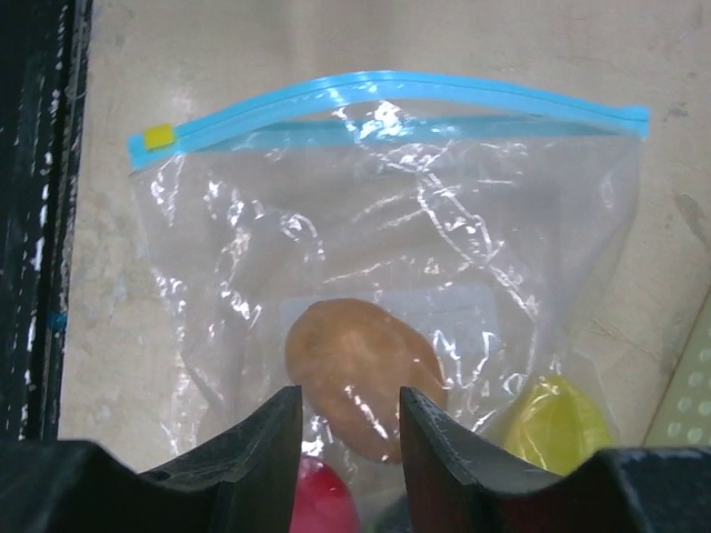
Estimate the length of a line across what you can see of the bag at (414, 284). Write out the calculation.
Physical span ~ 26.6 cm
Opposite edges: (175, 327), (618, 249)
Span in the image = sqrt((618 - 175)**2 + (327 - 249)**2) = 450 px
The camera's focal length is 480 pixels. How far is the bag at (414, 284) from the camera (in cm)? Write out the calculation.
Depth = focal length * physical span / span in the image = 480 * 26.6 / 450 = 28.4 cm
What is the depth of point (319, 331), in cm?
22.9
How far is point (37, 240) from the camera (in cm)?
27.5
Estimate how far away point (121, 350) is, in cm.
27.2
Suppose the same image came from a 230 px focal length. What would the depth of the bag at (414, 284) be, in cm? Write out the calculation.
Depth = focal length * physical span / span in the image = 230 * 26.6 / 450 = 13.6 cm
